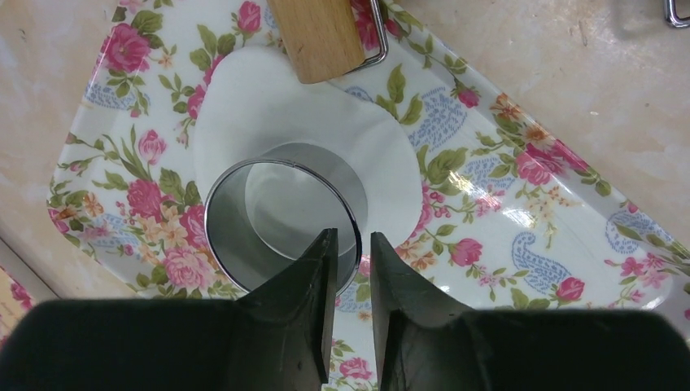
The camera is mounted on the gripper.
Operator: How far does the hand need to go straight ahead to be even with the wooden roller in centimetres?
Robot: Approximately 4.9 centimetres.
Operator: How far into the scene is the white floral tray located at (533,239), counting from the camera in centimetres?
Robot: Roughly 16.9 centimetres from the viewpoint.
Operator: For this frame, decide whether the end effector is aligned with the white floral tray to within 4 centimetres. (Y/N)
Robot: N
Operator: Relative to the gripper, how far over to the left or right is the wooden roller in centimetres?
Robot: 1.3 centimetres left or so.
